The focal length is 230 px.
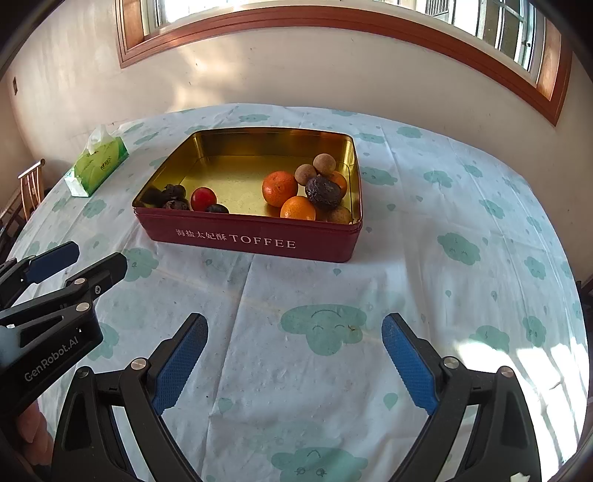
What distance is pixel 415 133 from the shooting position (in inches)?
16.19

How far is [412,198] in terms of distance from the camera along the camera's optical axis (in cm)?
27.4

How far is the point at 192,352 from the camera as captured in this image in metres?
0.087

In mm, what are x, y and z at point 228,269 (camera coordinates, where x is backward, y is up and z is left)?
(-209, -17, 63)

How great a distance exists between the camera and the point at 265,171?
301 mm

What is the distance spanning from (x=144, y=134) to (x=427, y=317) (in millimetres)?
666

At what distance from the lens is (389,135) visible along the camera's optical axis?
1.290 ft

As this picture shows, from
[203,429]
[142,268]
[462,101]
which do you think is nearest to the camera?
[203,429]

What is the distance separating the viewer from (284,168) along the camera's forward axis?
0.999ft

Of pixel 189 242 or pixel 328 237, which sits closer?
pixel 328 237

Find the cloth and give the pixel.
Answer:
[519,356]

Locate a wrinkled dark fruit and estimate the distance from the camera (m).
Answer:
(323,192), 0.212 m

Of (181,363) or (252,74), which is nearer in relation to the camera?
(181,363)

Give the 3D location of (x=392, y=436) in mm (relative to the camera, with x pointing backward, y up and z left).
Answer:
(-119, -141, -74)

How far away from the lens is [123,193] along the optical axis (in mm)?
287

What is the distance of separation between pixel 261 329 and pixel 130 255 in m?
0.181

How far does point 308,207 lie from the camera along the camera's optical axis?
216 mm

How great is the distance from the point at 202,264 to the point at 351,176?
20.4 centimetres

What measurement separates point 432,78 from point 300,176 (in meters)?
0.540
